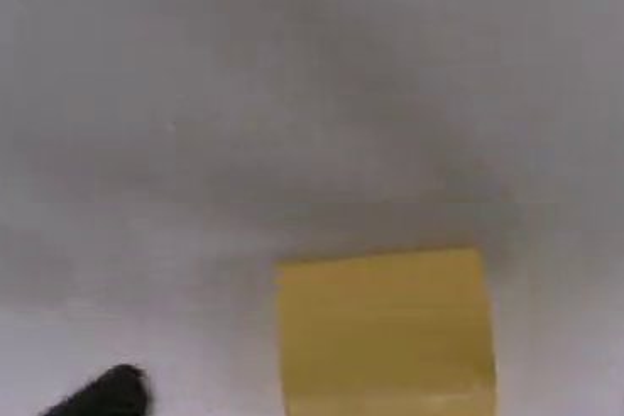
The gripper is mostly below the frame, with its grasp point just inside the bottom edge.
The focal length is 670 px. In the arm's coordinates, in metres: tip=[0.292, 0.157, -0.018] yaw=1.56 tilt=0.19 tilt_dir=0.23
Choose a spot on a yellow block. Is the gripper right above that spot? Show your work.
Yellow block: pixel (386, 337)
Spot straight below the gripper: (399, 399)
Gap right in the picture ≈ -0.002 m
Gap up in the picture ≈ 0.007 m
Picture right, in the arm's axes = (cos(yaw), sin(yaw)) = (cos(1.56), sin(1.56)) = (0.011, 1.000)
Picture up, in the arm's axes = (-sin(yaw), cos(yaw)) = (-1.000, 0.011)
Move = gap right × picture right + gap up × picture up = -0.002 × (0.011, 1.000) + 0.007 × (-1.000, 0.011) = (-0.007, -0.002) m
New position = tip + move = (0.292, 0.157) + (-0.007, -0.002) = (0.285, 0.155) m
Distance to move = √((-0.007)² + (-0.002)²) = 0.007 m
Lined up (within 0.02 m)? 0.007 < 0.02, so yes
